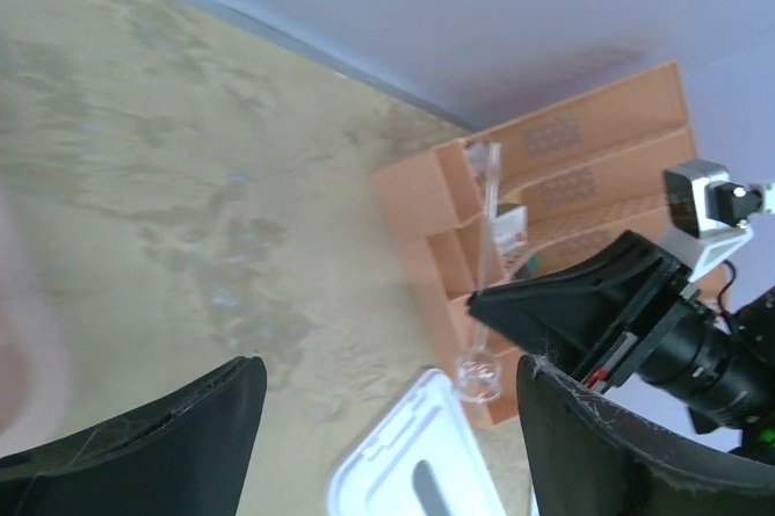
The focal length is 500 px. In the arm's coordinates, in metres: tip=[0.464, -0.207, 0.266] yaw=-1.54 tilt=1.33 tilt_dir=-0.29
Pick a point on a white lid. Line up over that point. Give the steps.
White lid: pixel (412, 501)
Going straight down, the gripper lands at: (67, 411)
Error right in the image ≈ 0.313 m
Error up in the image ≈ -0.067 m
Image right, in the arm's axes = (cos(yaw), sin(yaw)) = (cos(-1.54), sin(-1.54)) = (0.031, -1.000)
Image up, in the arm's axes = (-sin(yaw), cos(yaw)) = (1.000, 0.031)
Move = error right × image right + error up × image up = 0.313 × (0.031, -1.000) + (-0.067) × (1.000, 0.031) = (-0.057, -0.315) m
Goal = tip + move = (0.464, -0.207) + (-0.057, -0.315) = (0.407, -0.522) m
Length of the move = √((-0.057)² + (-0.315)²) = 0.320 m
Lined up already (within 0.02 m)? 0.320 ≥ 0.02, so no
